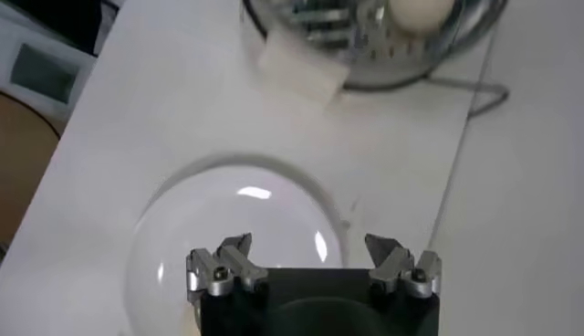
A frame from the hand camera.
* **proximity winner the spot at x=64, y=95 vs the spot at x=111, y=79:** spot at x=111, y=79
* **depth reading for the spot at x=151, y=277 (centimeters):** 43.7
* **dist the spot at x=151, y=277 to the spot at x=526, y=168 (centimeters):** 66.8
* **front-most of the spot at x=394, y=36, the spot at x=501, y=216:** spot at x=394, y=36
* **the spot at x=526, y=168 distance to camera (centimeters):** 55.5
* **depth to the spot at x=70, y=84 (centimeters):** 91.8
